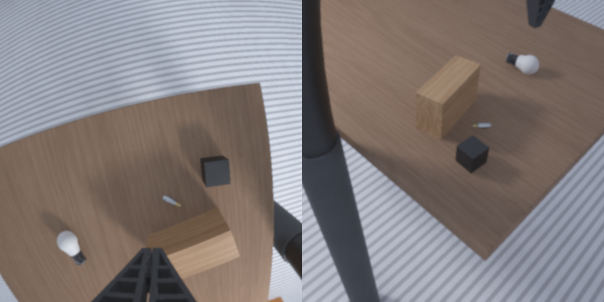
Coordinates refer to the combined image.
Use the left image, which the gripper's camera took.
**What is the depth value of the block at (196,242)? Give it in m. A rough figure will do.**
0.28 m

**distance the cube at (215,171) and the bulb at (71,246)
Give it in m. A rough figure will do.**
0.30 m

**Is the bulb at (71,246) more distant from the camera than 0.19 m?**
yes

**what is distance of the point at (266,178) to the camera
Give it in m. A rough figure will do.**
0.34 m

